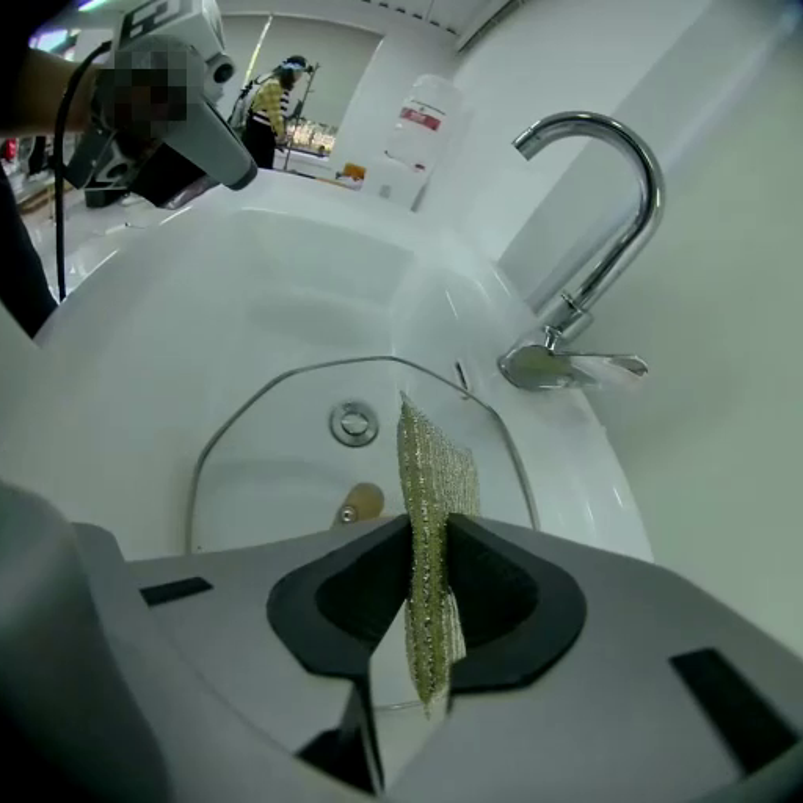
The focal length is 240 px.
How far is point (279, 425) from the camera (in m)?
0.257
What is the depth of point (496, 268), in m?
0.387
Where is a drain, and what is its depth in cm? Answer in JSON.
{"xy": [352, 419], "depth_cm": 30.8}
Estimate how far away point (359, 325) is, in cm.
39.4
